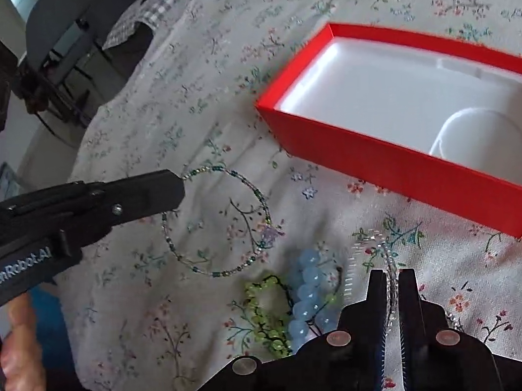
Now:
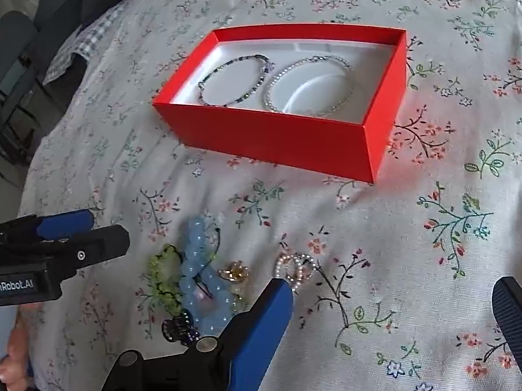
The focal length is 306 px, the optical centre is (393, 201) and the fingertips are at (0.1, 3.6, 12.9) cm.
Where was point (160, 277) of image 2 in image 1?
[261, 313]
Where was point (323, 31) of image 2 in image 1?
[472, 52]
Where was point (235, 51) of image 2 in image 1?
[356, 53]
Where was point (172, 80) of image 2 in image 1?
[278, 78]
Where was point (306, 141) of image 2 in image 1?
[463, 190]
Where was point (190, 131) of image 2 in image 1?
[300, 144]
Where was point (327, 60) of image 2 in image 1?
[480, 90]
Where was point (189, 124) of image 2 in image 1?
[301, 137]
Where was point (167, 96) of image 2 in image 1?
[272, 98]
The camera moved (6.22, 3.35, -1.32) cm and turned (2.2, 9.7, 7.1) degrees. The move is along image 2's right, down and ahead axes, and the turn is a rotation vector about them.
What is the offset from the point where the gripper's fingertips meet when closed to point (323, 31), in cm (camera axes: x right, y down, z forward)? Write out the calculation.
Same point in image 1: (472, 52)
Lens distortion: too large to triangulate
Estimated depth: about 19.8 cm
Right of the camera: about -5.2 cm
Down from the camera: about -12.6 cm
Offset = (right, down, depth) - fingertips = (-5.2, -12.6, 19.8) - (0.1, 3.6, 12.9) = (-5.3, -16.2, 6.9) cm
Would closing now pinch that exact spot? no
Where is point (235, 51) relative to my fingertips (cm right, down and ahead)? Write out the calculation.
Same point in image 1: (356, 53)
Lens distortion: too large to triangulate
Estimated depth: about 21.4 cm
Right of the camera: about -13.5 cm
Down from the camera: about -12.9 cm
Offset = (right, down, depth) - fingertips = (-13.5, -12.9, 21.4) - (0.1, 3.6, 12.9) = (-13.6, -16.5, 8.5) cm
Would closing now pinch that exact spot? no
